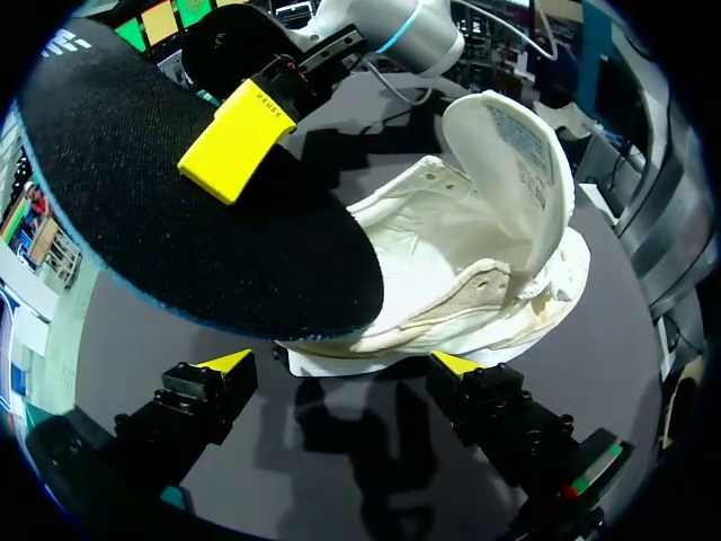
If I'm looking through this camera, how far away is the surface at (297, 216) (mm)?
About 88 millimeters
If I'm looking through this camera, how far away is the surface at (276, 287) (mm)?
About 65 millimeters
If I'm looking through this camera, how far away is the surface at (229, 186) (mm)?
About 58 millimeters
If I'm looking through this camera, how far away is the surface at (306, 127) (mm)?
About 411 millimeters
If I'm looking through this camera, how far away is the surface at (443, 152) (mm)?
About 311 millimeters
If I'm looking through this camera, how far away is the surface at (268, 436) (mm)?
About 149 millimeters
